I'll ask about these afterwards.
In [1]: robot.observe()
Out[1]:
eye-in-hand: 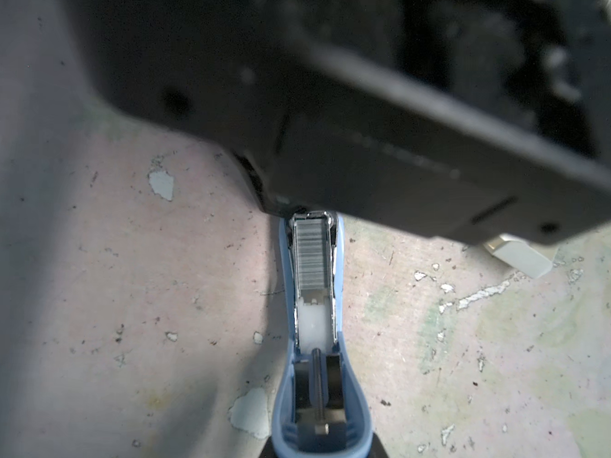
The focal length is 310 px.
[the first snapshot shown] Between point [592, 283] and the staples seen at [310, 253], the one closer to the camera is the staples seen at [310, 253].
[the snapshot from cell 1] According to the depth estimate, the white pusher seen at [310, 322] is 11.1cm from the camera.
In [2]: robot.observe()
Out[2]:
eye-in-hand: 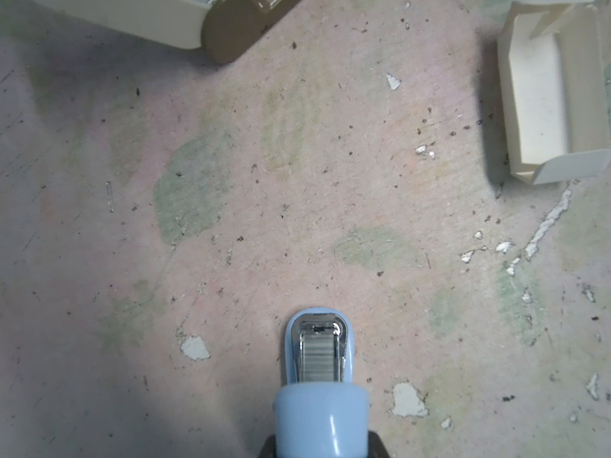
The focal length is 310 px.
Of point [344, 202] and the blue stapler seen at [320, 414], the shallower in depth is the blue stapler seen at [320, 414].
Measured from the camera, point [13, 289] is 14.0cm away.
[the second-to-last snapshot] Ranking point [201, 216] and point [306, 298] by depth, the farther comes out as point [201, 216].
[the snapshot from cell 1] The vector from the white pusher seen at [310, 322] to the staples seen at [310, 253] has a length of 2.4cm.
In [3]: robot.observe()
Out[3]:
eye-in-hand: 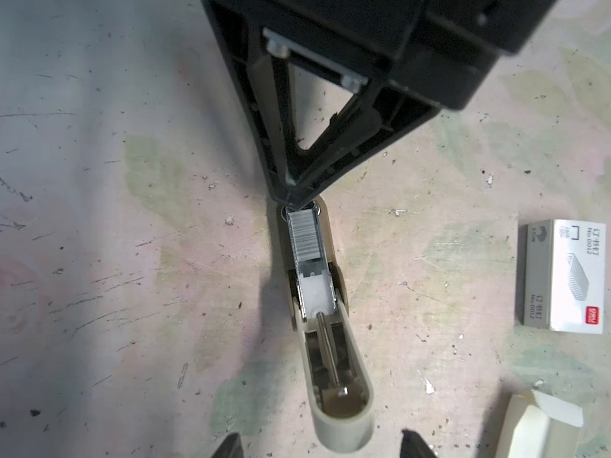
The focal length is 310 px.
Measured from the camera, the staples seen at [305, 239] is 14.4cm away.
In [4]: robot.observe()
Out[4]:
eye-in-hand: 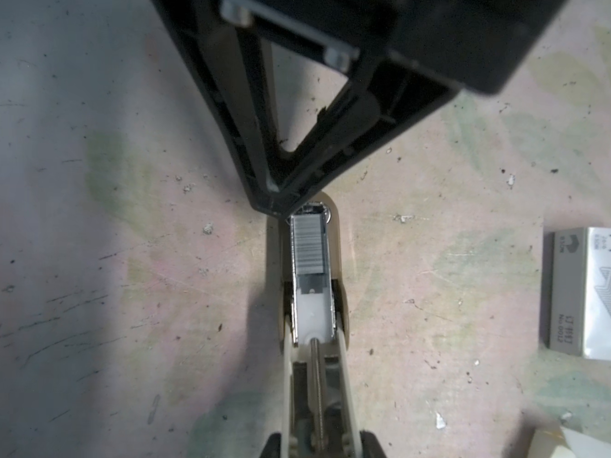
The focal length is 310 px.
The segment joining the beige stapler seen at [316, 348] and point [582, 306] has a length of 12.0cm.
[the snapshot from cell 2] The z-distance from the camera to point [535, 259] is 12.8cm.
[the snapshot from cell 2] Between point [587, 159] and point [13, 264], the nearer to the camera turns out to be point [587, 159].
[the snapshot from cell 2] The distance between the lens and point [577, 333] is 12.3cm.
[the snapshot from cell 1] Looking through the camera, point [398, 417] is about 13.9cm away.
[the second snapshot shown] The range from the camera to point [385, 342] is 12.8cm.
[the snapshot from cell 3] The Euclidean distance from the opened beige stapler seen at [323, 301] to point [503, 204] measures 11.8cm.
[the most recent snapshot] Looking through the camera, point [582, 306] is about 12.6cm away.
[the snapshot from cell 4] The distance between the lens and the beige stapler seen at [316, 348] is 10.9cm.
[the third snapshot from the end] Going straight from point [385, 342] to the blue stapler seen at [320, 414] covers 6.3cm.
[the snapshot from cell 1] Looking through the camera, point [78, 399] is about 12.3cm away.
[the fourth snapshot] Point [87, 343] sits 13.7cm from the camera.
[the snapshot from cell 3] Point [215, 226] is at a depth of 16.7cm.
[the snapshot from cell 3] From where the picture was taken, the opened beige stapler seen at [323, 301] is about 13.9cm away.
